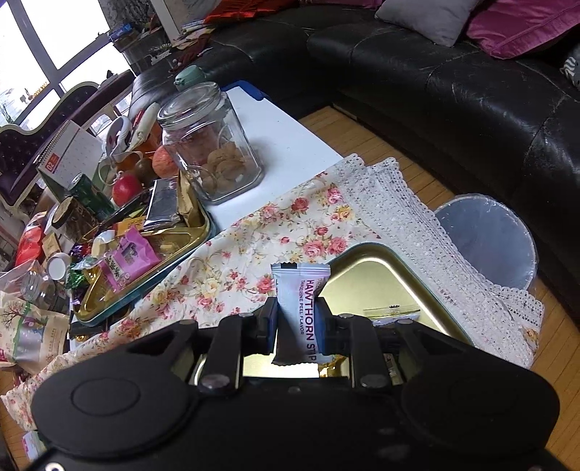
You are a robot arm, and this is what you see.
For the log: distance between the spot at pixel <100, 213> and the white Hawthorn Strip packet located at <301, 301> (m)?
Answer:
0.594
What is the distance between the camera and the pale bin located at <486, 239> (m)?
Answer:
0.403
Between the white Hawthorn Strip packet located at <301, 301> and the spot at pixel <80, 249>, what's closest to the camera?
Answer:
white Hawthorn Strip packet located at <301, 301>
